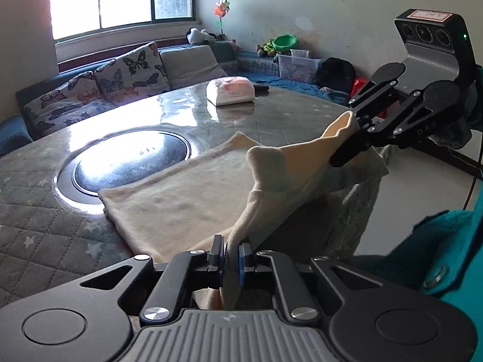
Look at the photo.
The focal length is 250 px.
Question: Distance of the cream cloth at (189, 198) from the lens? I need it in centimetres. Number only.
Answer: 34.2

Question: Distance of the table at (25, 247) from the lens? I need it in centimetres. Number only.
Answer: 25.0

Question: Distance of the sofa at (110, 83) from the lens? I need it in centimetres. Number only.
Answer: 173.0

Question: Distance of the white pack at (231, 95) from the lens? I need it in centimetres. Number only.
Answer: 66.2

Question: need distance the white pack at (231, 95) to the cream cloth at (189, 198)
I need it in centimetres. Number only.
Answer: 41.4

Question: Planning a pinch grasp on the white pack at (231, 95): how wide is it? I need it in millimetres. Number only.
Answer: 79

